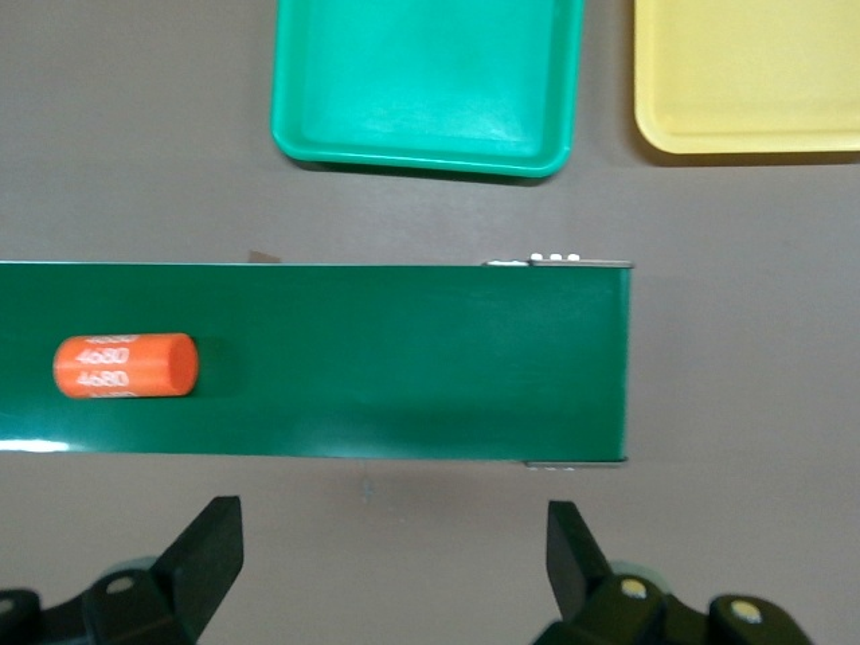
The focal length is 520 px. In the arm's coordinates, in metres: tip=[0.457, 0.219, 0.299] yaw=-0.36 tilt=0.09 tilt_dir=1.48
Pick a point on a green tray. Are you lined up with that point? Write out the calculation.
Green tray: pixel (419, 83)
Where the gripper would land: (424, 394)
Offset right in the picture ~ -0.003 m
Offset up in the picture ~ 0.264 m
Picture right, in the arm's axes = (cos(yaw), sin(yaw)) = (cos(-0.36), sin(-0.36)) = (0.936, -0.352)
Picture up, in the arm's axes = (-sin(yaw), cos(yaw)) = (0.352, 0.936)
Move = offset right * picture right + offset up * picture up = -0.003 * (0.936, -0.352) + 0.264 * (0.352, 0.936) = (0.090, 0.248) m
Target = tip + move = (0.457, 0.219) + (0.090, 0.248) = (0.547, 0.467) m
Length of the move = sqrt(0.090**2 + 0.248**2) = 0.264 m
Lined up (within 0.02 m)? 0.264 >= 0.02, so no
